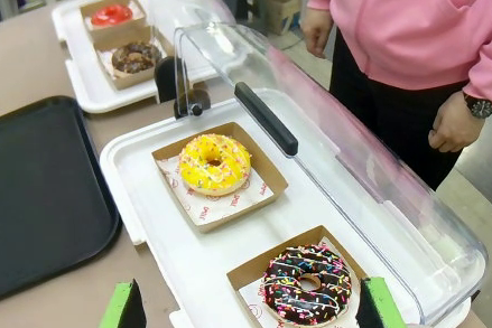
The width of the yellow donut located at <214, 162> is 9cm.
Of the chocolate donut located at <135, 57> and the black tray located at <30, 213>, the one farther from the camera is the chocolate donut.
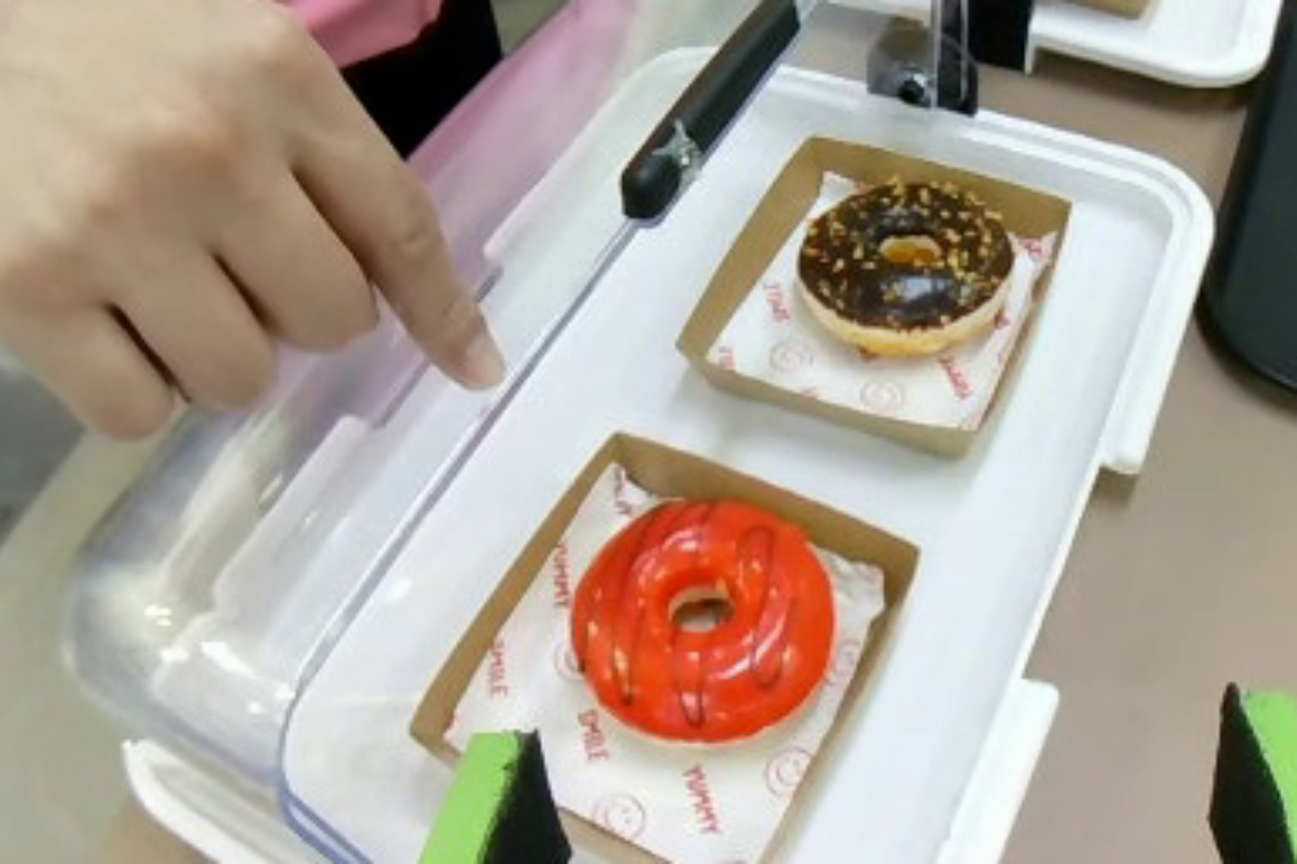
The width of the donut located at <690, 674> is 9cm.
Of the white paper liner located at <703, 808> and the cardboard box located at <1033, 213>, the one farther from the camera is the cardboard box.
